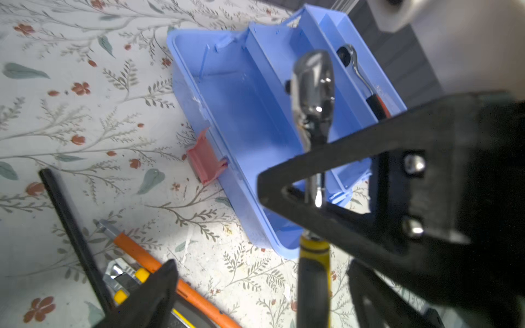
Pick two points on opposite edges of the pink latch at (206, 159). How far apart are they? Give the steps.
Actual size ~ 5.0 cm
Endpoints: (196, 142), (217, 177)
Apparent size = sqrt((217 - 196)**2 + (177 - 142)**2) = 41 px
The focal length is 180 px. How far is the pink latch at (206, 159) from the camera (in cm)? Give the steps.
Depth = focal length * actual size / apparent size = 180 * 5.0 / 41 = 22.0 cm
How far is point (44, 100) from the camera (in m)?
0.19
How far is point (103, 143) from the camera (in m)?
0.20
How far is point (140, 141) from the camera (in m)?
0.22
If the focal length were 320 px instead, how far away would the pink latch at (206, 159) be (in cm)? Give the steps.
Depth = focal length * actual size / apparent size = 320 * 5.0 / 41 = 39.0 cm
